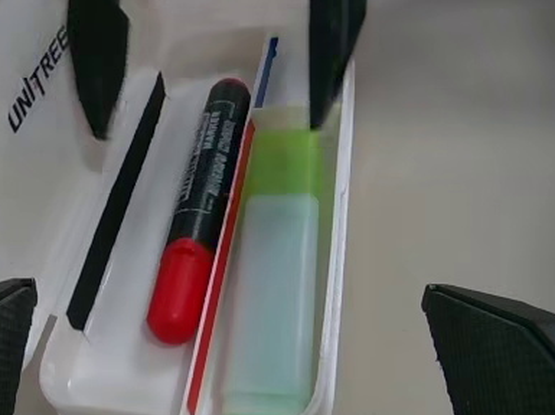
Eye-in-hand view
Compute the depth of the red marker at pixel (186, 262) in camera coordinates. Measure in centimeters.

Roughly 18.7 cm.

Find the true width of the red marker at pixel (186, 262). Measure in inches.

It's about 0.7 in across.

